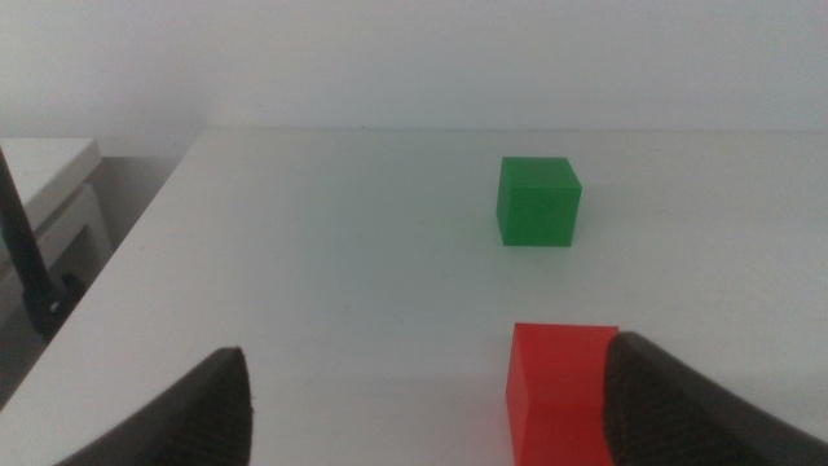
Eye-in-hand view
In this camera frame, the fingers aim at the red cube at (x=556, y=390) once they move down.
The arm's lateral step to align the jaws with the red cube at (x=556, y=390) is 57mm right.
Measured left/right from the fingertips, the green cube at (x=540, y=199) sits 90mm right.
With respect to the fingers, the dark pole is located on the left.
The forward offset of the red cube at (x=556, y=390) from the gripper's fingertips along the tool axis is 107mm.
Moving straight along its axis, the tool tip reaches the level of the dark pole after 309mm.
